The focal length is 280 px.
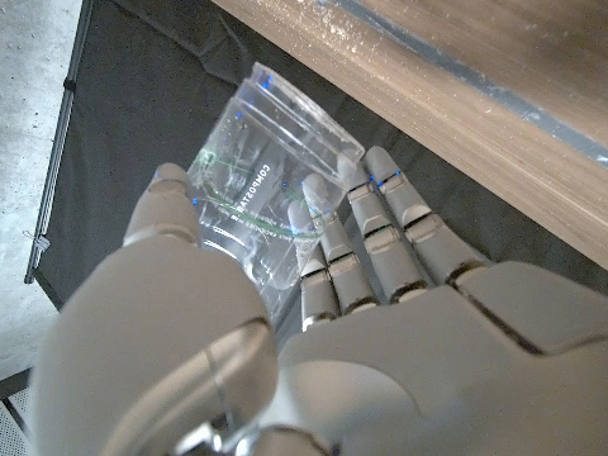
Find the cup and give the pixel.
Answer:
(253, 179)

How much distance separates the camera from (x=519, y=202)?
31.7 centimetres

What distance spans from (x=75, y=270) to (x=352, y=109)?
34.25 inches

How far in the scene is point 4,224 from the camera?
2.924ft

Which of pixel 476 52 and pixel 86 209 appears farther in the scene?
pixel 86 209

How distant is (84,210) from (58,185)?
0.131m

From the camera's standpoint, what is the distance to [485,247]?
378mm

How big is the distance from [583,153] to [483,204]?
25.3 cm

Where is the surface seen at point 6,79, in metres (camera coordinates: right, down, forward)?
(-0.704, -0.324, 0.706)

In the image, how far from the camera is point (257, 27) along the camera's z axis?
440 millimetres

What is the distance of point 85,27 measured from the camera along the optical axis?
0.715 meters

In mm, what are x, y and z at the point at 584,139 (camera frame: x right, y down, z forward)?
(136, -39, 133)

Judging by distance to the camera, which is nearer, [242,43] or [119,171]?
[242,43]

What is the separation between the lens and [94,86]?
2.369 ft

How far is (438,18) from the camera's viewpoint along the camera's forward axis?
12.6 cm

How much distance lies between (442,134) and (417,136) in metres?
0.088

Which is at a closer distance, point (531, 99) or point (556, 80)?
point (556, 80)

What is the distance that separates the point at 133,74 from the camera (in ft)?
2.153
